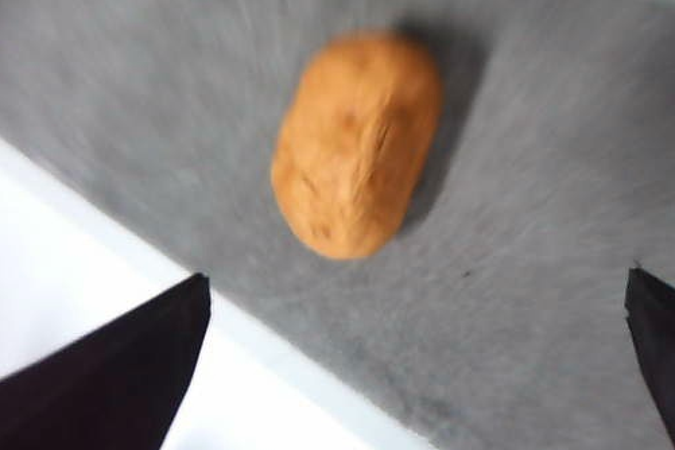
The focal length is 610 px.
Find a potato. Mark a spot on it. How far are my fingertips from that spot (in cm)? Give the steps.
Where the fingertips would meet: at (422, 292), depth ≈ 12.3 cm
Potato: at (363, 115), depth ≈ 22.2 cm
Forward = object depth - fingertip depth = 22.2 - 12.3 = 9.9 cm
Right of the fingertips ≈ -2.1 cm
Down from the fingertips ≈ -4.1 cm
Straight-line distance = √(forward² + right² + down²) = √(9.9² + (-2.1)² + (-4.1)²) = 10.9 cm
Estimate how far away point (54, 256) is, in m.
0.346
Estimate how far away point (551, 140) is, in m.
0.244
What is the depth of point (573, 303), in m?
0.242
